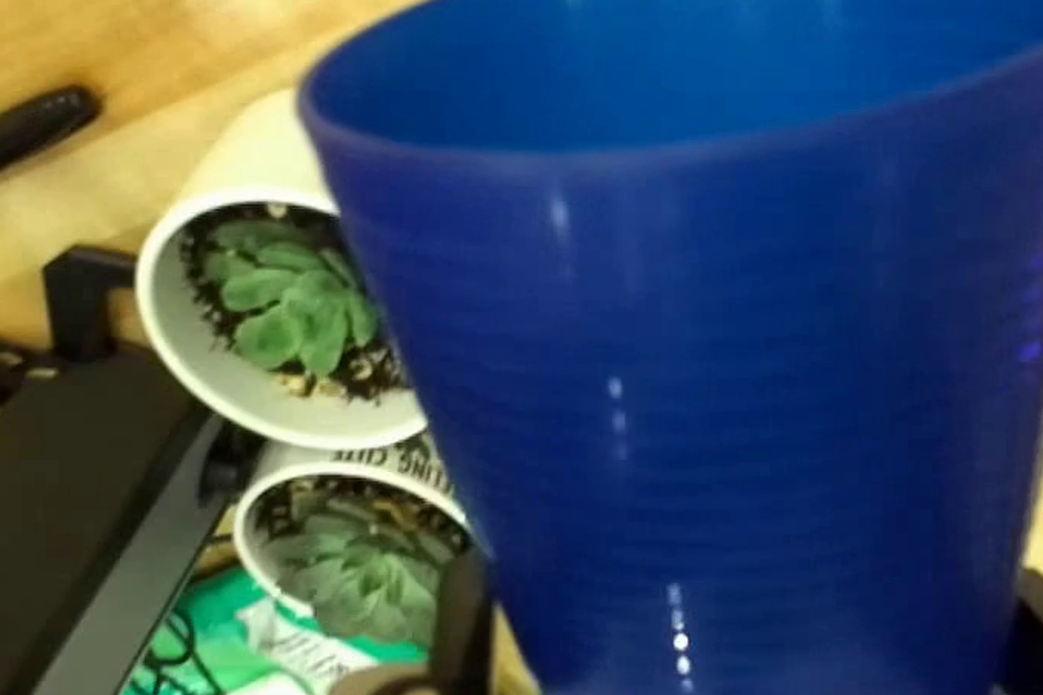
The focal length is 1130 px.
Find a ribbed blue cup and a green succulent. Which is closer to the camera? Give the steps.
Ribbed blue cup: at (713, 163), depth ≈ 7.6 cm
Green succulent: at (288, 283), depth ≈ 27.4 cm
Depths: 7.6 < 27.4
Answer: ribbed blue cup
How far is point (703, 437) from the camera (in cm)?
9.3
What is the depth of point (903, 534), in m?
0.104
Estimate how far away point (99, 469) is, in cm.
30.2
